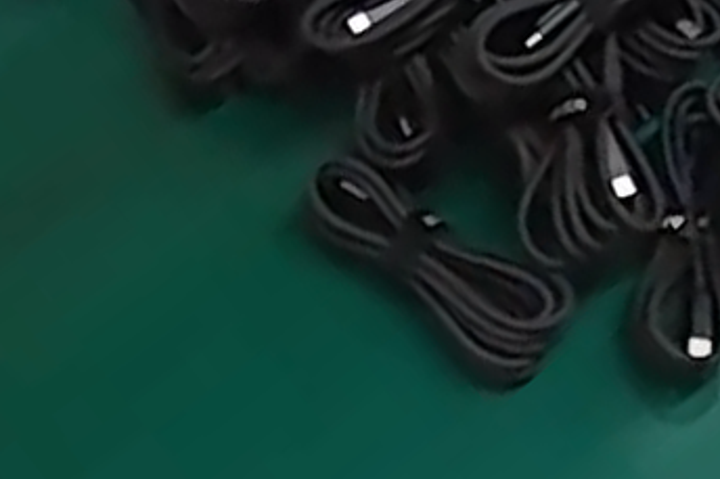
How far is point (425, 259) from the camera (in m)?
0.457
